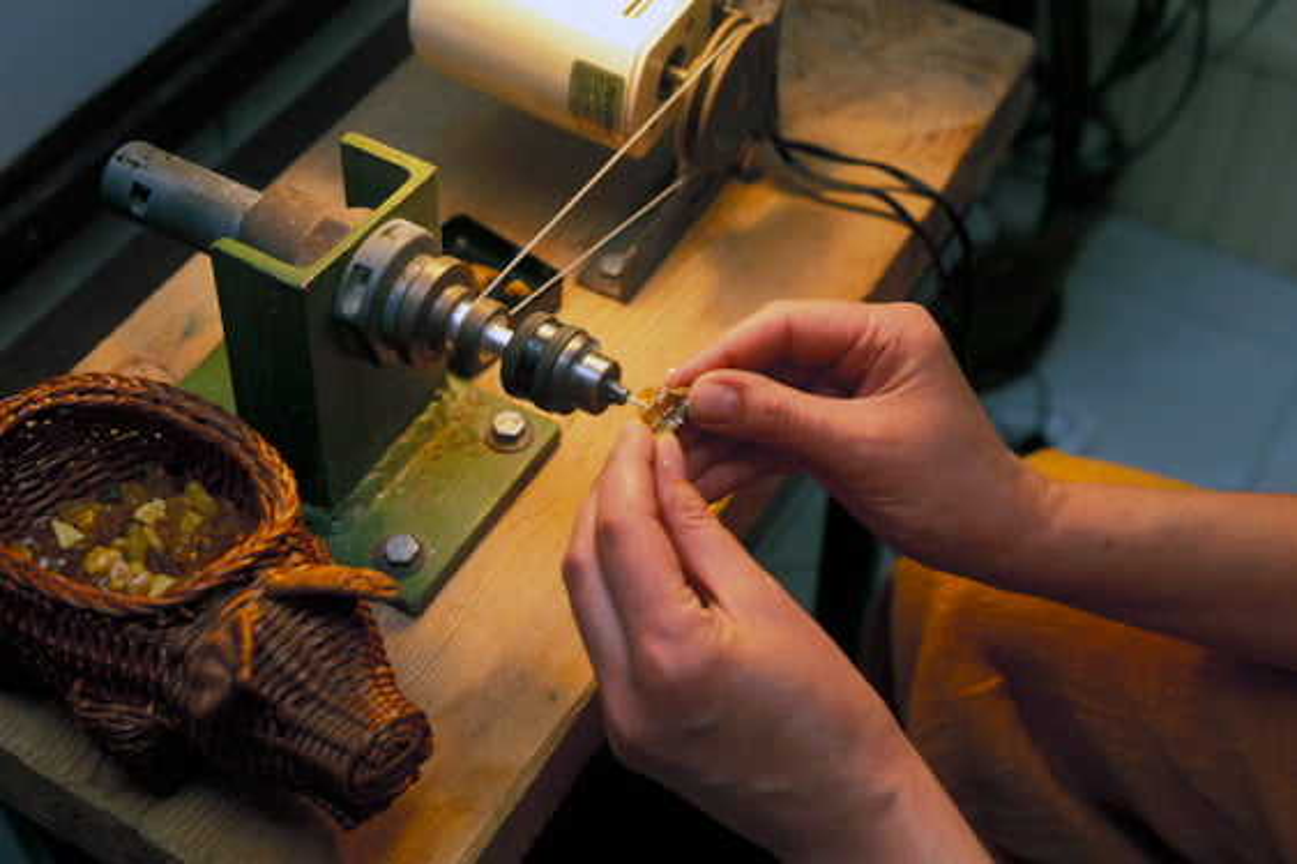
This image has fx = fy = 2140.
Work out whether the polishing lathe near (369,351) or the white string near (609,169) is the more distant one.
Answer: The white string
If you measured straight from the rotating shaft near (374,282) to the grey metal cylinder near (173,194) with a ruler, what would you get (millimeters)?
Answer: 122 millimetres
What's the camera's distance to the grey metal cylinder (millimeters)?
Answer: 1038 millimetres
